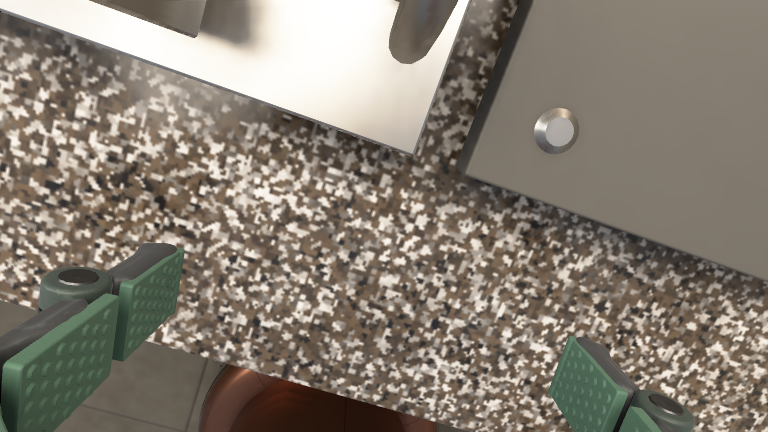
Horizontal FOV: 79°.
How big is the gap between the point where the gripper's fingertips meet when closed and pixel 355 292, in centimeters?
16.6

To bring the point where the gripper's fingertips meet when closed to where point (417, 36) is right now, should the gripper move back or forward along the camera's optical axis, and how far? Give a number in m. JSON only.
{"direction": "back", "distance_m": 0.052}

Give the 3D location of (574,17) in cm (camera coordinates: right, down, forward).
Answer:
(10.0, -10.5, 24.7)

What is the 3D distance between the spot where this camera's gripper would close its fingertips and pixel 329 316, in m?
0.17

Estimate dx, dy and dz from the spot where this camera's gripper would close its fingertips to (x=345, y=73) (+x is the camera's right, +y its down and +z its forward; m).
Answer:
(-0.017, -0.114, 0.081)

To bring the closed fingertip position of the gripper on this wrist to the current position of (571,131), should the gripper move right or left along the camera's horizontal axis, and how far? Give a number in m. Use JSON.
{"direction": "right", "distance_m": 0.106}

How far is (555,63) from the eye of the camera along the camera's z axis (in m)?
0.25

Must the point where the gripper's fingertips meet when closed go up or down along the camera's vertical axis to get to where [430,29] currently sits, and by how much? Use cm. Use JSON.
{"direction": "up", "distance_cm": 8.3}

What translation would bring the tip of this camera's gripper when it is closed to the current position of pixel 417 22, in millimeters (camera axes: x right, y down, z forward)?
(11, -84, -56)

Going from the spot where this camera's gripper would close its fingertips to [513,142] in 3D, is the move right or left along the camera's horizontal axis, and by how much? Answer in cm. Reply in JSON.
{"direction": "right", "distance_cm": 7.5}

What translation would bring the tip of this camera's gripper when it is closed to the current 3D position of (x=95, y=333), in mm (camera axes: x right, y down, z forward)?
(-65, -11, -57)

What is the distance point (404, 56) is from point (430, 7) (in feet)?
0.08

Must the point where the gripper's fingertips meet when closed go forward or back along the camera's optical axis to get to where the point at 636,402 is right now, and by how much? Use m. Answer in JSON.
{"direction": "back", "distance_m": 0.032}

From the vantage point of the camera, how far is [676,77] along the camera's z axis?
257 millimetres

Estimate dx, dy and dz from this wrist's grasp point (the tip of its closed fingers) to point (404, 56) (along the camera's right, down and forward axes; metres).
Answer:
(0.009, -0.083, -0.038)

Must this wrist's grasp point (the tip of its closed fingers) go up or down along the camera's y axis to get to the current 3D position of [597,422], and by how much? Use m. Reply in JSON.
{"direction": "down", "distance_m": 0.024}

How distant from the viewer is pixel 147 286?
0.14m

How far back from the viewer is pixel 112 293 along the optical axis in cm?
12.8
